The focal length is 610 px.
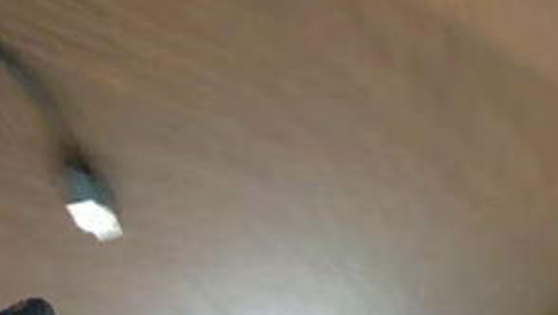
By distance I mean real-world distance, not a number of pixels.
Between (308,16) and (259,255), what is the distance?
122 mm

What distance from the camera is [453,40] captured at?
1.094 feet

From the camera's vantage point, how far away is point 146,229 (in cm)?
29.1

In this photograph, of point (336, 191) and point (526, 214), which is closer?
point (336, 191)

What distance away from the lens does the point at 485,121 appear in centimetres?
35.8

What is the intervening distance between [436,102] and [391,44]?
0.047 meters

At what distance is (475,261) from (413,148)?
9.7 cm

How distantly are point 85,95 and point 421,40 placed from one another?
0.563 ft

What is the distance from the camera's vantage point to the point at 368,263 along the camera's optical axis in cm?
34.8

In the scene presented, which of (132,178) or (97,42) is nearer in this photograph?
(97,42)

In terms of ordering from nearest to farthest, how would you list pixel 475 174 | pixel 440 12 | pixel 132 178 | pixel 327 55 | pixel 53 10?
pixel 53 10 → pixel 132 178 → pixel 327 55 → pixel 440 12 → pixel 475 174

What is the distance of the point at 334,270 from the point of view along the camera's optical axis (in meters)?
0.340

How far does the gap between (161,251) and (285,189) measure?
0.066 m

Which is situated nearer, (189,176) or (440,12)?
(189,176)

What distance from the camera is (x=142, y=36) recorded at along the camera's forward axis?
0.268 metres

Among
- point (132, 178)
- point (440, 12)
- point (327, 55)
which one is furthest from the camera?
point (440, 12)

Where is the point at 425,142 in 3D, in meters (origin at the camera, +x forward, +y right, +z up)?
(0.343, 0.084, 0.009)

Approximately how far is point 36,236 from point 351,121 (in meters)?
0.155

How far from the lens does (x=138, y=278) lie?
0.296m

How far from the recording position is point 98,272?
0.287 m

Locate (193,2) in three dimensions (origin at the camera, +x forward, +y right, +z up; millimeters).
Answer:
(273, -37, 68)

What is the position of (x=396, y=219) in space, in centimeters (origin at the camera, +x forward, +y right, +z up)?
(34.8, 6.8, -3.6)

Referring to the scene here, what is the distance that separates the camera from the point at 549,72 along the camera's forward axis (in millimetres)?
370
